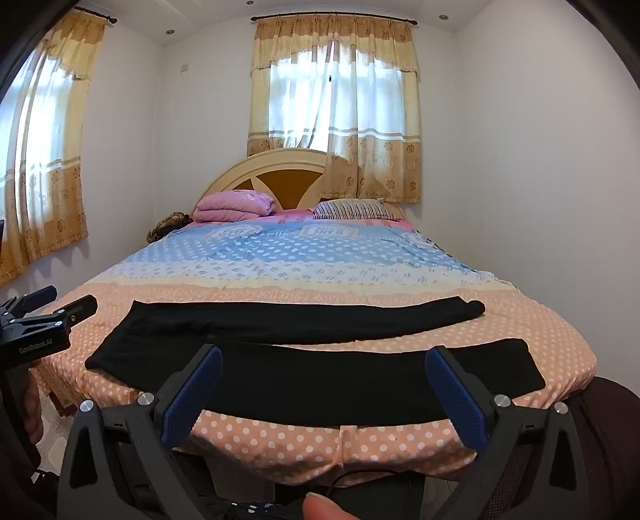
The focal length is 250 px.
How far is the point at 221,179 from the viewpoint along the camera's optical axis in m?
1.939

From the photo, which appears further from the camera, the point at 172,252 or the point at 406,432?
the point at 172,252

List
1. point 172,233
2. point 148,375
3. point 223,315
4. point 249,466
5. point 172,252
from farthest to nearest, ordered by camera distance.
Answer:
point 172,233
point 172,252
point 223,315
point 148,375
point 249,466

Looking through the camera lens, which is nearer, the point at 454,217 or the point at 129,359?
the point at 129,359

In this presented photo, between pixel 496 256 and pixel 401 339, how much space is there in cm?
164.6

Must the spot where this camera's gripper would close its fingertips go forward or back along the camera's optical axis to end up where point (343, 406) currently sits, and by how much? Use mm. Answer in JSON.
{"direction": "forward", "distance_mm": 171}

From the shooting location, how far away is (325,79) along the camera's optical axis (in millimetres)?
1597

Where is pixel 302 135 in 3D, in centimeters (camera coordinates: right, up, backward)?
(-16.5, 115.2, -182.1)

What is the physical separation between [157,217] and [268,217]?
4.553 feet

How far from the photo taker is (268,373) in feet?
1.154

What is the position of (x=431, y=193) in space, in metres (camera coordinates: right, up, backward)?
(0.974, 0.716, -1.964)

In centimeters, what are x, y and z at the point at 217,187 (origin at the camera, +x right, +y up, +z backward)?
(-94.1, 77.0, -196.4)

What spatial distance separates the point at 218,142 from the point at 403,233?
1751 millimetres

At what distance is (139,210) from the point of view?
5.873 ft

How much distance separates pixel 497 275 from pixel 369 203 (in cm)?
114.4

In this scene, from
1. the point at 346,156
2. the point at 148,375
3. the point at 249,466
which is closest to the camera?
the point at 249,466

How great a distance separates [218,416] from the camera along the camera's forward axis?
288 mm

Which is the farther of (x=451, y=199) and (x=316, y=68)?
(x=451, y=199)

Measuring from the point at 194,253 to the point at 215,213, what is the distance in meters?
0.765

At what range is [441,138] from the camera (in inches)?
69.72

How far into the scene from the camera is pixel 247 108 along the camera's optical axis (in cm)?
172.8

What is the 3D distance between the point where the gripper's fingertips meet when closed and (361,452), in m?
0.224

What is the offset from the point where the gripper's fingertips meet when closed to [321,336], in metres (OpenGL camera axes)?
(-0.002, -0.078, -0.317)

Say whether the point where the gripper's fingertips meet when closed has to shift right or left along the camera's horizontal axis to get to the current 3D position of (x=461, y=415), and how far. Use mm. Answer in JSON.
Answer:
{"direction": "right", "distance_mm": 53}

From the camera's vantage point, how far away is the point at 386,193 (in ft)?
6.362

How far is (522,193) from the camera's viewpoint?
3.767 ft

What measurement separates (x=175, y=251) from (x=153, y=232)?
101.9cm
